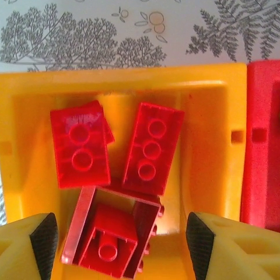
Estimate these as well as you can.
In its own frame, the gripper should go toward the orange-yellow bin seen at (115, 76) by 0.3 cm left and 5.3 cm up.
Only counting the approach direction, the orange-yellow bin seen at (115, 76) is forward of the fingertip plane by 3.6 cm.
